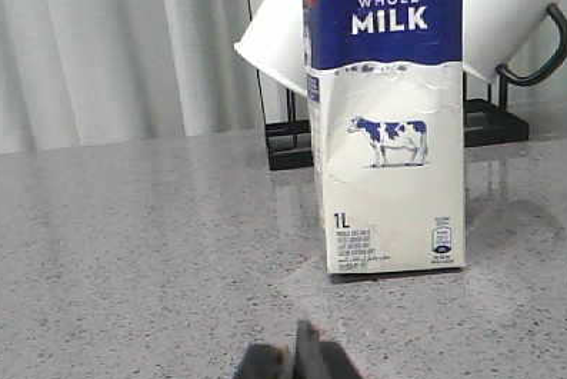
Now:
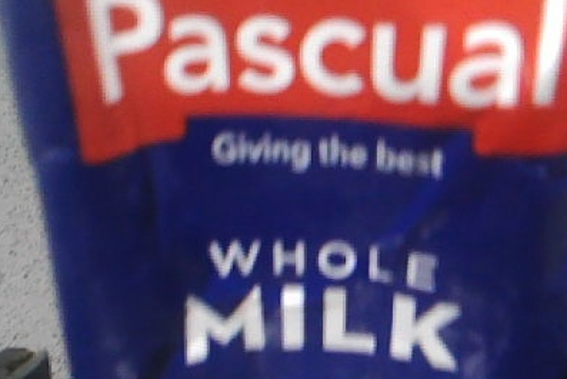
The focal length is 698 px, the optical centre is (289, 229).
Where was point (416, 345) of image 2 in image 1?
[415, 22]
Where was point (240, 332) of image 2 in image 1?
[366, 26]
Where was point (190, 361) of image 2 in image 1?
[353, 36]
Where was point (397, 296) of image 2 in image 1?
[409, 7]
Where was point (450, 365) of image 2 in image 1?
[425, 29]
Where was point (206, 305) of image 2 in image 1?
[357, 17]
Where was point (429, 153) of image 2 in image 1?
out of view
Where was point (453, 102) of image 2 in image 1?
out of view
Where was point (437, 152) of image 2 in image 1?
out of view
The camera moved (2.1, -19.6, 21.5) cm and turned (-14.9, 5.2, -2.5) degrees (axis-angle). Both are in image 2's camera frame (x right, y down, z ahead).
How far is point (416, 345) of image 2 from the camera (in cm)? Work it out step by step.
In image 1: (415, 22)
Lens distortion: small
Corrected for the turn = (415, 22) rotated by (14.9, -5.2, 2.5) degrees = (375, -187)
Disparity in y = -187 - 345 = -532 px
Pixels from centre = -187 - 229 = -416 px
Depth = (focal length * move down - pixels from centre * move ahead) / disparity = (698 * (-19.6) - (-416) * 21.5) / (-532) = (-13680.8 - (-8944)) / (-532) = -4736.8 / (-532) = 8.9 cm
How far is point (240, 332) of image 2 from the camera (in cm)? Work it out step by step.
In image 1: (366, 26)
Lens distortion: small
Corrected for the turn = (366, 26) rotated by (14.9, -5.2, 2.5) degrees = (321, -187)
Disparity in y = -187 - 332 = -519 px
Pixels from centre = -187 - 229 = -416 px
Depth = (focal length * move down - pixels from centre * move ahead) / disparity = (698 * (-19.6) - (-416) * 21.5) / (-519) = (-13680.8 - (-8944)) / (-519) = -4736.8 / (-519) = 9.1 cm
